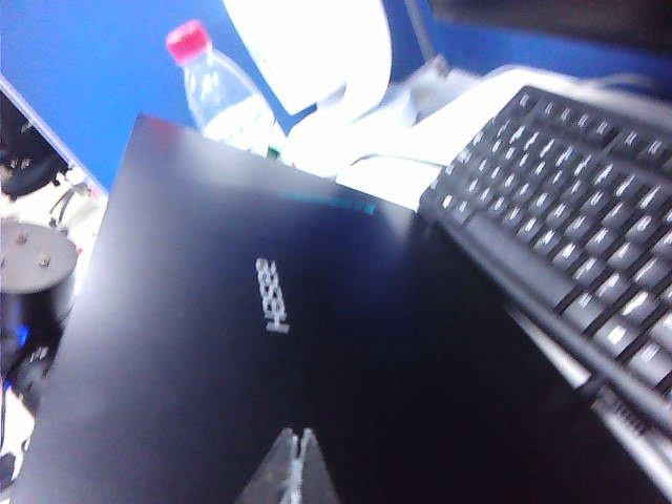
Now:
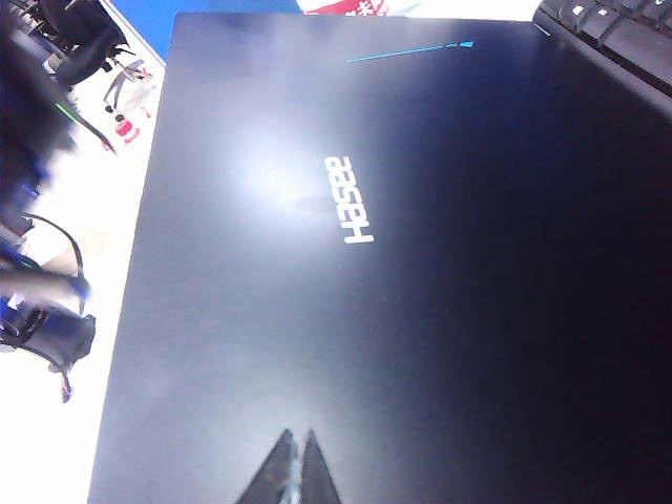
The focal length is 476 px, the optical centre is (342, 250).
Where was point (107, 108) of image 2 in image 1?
[51, 223]
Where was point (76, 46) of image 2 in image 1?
[26, 162]
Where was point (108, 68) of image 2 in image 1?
[57, 184]
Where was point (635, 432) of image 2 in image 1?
out of view
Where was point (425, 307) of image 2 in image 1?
hidden
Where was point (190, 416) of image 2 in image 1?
out of view
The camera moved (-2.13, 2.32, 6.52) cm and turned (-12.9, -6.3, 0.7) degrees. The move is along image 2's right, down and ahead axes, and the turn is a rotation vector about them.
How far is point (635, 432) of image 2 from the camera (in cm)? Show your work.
Same point in image 1: out of view, so can't triangulate
Depth by eye ≈ 14.2 cm
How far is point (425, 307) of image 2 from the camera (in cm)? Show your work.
Same point in image 1: hidden, so can't triangulate
Depth by eye ≈ 16.1 cm
